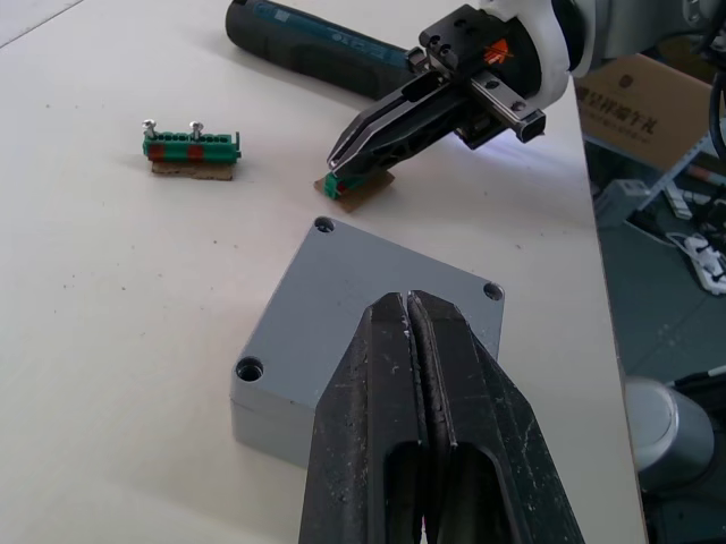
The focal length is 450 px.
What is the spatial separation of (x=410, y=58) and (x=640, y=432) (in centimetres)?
31.3

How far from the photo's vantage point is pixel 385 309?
3.20 inches

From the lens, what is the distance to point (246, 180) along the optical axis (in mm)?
244

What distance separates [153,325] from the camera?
18.2 cm

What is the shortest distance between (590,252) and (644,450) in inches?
6.33

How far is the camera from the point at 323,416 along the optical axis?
6.4 cm

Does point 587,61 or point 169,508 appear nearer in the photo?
point 169,508

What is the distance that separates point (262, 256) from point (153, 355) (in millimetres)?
67

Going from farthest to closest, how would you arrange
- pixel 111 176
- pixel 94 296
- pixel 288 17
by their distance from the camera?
pixel 288 17 → pixel 111 176 → pixel 94 296

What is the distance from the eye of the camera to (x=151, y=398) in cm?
16.5

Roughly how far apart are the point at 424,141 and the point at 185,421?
169 mm

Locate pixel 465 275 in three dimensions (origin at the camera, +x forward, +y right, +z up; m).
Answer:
(0.165, 0.038, -0.002)

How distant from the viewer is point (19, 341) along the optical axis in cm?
16.6

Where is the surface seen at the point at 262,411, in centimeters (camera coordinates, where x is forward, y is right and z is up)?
(13.3, -3.0, -4.3)

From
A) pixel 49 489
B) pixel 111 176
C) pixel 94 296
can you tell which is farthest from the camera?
pixel 111 176

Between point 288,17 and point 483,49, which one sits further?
point 288,17

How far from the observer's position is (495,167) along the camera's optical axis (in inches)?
12.29

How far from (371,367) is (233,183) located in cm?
19.7

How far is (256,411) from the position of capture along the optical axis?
13.4 centimetres

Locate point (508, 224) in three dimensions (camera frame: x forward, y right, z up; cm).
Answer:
(27.7, 9.0, 2.7)

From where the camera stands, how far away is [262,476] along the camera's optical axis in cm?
15.8

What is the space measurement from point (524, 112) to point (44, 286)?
21.8 centimetres

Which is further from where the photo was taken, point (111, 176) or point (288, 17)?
point (288, 17)
